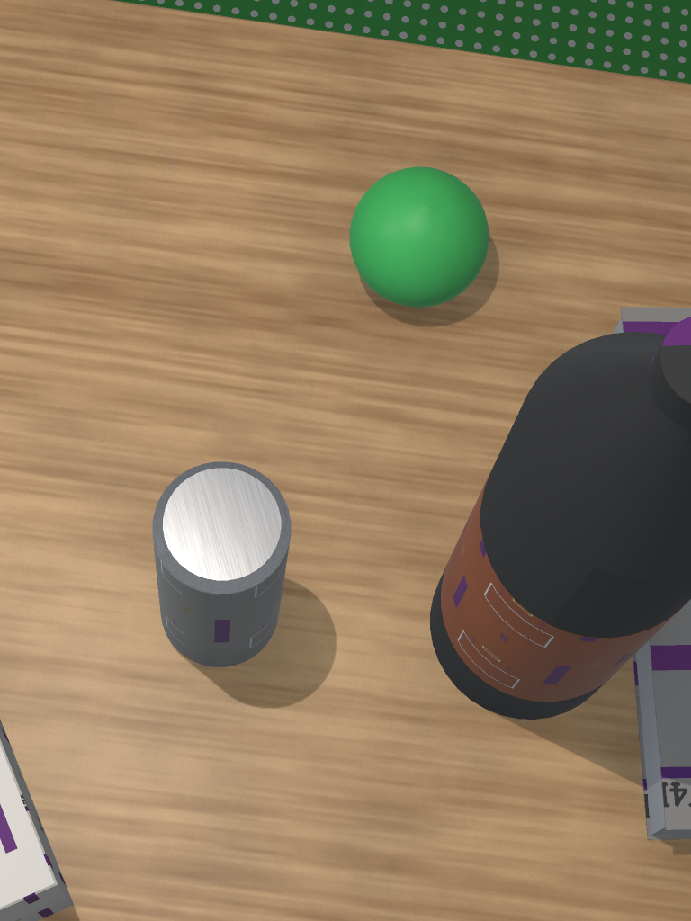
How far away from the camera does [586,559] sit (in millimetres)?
556

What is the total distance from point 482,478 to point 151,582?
6.40 inches

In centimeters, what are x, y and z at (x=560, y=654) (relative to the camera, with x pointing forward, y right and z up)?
(65.8, 8.2, -7.4)

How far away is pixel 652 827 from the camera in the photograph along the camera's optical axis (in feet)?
2.485

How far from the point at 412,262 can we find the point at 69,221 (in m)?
0.176

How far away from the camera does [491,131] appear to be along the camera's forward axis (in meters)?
0.875

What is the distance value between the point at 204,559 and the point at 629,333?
183 millimetres

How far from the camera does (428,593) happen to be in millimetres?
791

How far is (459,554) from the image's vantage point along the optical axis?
69.6 centimetres

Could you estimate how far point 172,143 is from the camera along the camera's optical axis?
0.859m

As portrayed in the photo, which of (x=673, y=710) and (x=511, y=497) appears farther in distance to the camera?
(x=673, y=710)

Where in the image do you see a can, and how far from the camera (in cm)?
(220,561), 65.0 cm

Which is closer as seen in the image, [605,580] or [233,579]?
[605,580]

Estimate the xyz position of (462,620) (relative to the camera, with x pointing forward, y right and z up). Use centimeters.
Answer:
(70.9, 4.8, -6.6)

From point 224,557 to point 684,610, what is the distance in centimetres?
22.8

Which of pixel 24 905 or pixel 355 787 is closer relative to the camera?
pixel 24 905

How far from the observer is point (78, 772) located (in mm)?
752

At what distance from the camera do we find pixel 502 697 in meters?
0.746
